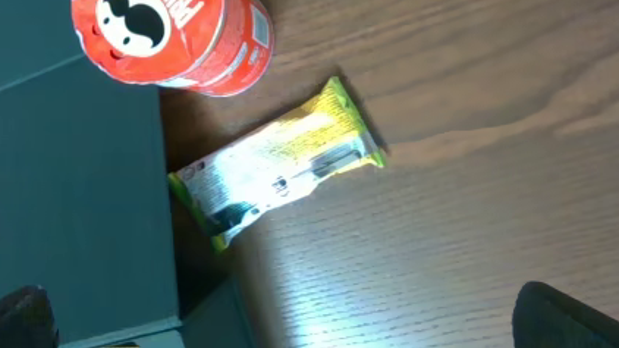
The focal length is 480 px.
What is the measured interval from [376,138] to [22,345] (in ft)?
0.738

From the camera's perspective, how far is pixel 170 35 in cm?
19.5

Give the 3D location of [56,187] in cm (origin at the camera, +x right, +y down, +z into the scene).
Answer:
(-14.9, 0.8, 27.0)

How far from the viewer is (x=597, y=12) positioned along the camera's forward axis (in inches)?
10.26

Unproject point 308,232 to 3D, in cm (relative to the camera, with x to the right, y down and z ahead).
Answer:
(-0.1, 3.5, 29.4)

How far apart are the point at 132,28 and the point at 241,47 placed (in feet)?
0.172

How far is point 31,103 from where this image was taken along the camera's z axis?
298mm

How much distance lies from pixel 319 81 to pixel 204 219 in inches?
4.28

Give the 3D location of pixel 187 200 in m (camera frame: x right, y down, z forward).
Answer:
(-0.076, 0.016, 0.290)

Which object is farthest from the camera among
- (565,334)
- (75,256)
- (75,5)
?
(75,256)

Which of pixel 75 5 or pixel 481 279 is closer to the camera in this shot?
pixel 75 5

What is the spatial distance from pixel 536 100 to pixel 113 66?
0.221m

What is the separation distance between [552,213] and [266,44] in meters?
0.186

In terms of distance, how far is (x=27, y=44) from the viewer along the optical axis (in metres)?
0.304

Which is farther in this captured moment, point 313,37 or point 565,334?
point 313,37

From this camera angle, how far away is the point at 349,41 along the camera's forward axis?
0.279m

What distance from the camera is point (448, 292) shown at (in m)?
0.287

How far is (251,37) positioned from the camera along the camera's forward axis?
237 millimetres

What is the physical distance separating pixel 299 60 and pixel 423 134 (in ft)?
0.277

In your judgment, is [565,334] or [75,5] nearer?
[565,334]

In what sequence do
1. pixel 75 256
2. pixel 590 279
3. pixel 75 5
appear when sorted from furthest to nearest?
pixel 590 279 → pixel 75 256 → pixel 75 5

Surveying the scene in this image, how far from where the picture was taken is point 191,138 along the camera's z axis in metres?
0.299

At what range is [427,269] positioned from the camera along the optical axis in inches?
11.30
